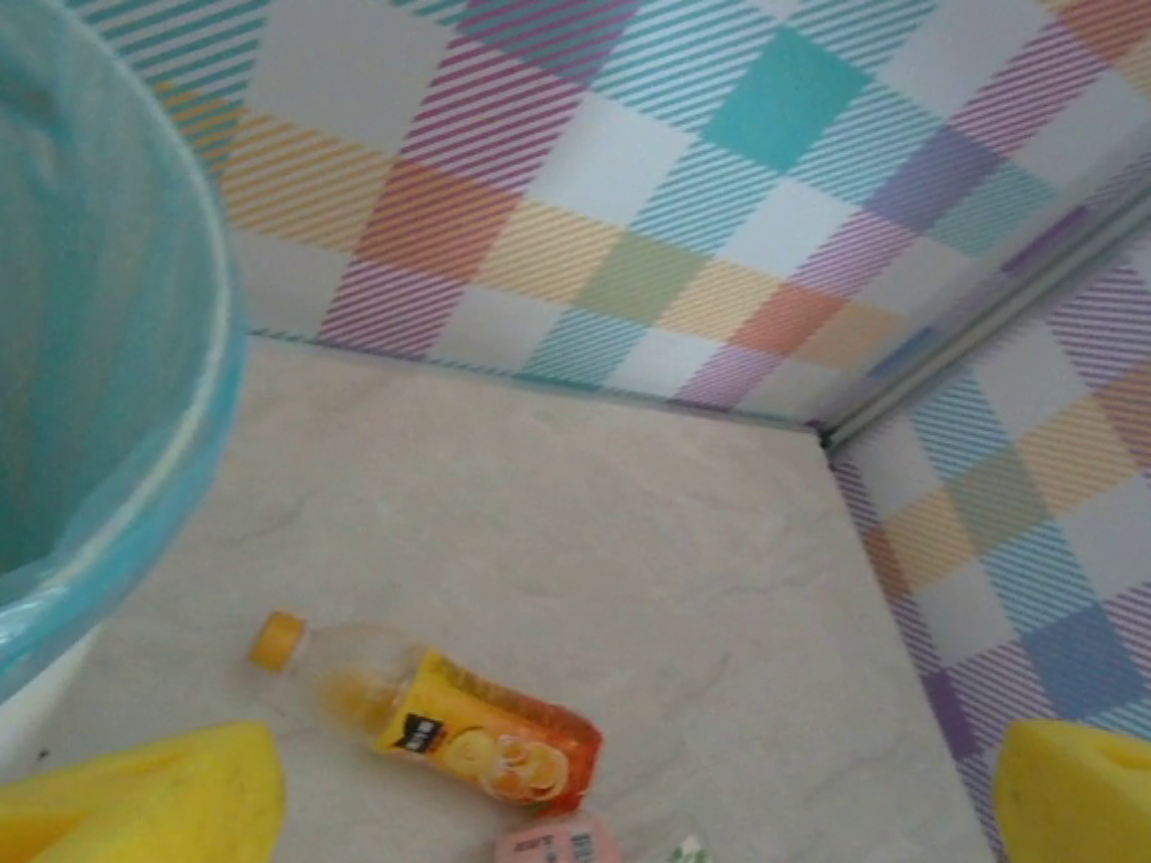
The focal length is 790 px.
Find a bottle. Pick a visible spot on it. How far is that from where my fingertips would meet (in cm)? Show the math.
Where the fingertips would meet: pixel (638, 762), depth ≈ 9.3 cm
Bottle: pixel (386, 687), depth ≈ 42.5 cm
Ahead = object depth - fingertip depth = 42.5 - 9.3 = 33.2 cm
Right of the fingertips ≈ -13.3 cm
Down from the fingertips ≈ 8.5 cm
Straight-line distance = √(ahead² + right² + down²) = √(33.2² + (-13.3)² + 8.5²) = 36.8 cm
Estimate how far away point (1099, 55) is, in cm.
55.7
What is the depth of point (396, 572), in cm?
52.0
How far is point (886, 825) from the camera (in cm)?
64.8
